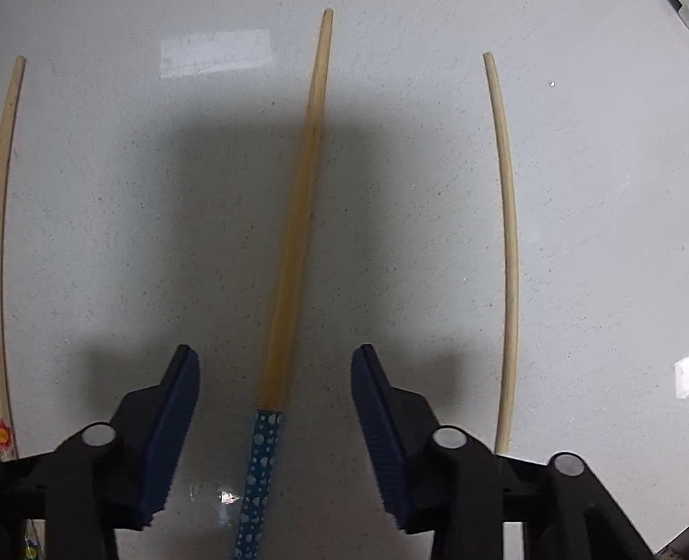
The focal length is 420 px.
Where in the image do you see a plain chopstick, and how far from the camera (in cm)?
[510,234], 15.2 cm

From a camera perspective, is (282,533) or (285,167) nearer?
(282,533)

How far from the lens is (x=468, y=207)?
151 mm

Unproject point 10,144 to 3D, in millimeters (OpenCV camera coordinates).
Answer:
(-136, -55, 125)

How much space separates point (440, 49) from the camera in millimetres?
165

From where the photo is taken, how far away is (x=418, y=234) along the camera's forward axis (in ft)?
0.477

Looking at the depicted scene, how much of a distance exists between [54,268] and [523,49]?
0.761 feet

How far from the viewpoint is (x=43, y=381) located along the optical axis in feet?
0.371

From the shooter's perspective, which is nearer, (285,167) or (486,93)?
(285,167)

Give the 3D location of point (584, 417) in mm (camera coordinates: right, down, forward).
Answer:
(100, 57, 145)

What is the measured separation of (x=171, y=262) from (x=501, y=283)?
0.383 ft

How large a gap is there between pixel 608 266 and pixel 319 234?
0.129m

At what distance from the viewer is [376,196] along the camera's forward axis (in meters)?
0.145

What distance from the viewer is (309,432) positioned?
12.7 cm

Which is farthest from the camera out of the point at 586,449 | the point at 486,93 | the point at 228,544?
the point at 486,93

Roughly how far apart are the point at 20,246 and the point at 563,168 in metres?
0.225

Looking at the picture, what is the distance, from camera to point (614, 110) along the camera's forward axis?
0.591 ft

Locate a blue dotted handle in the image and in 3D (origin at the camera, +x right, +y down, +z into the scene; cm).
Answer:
(256, 497), at (-2.6, 7.0, 11.9)

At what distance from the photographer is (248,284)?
13.2cm
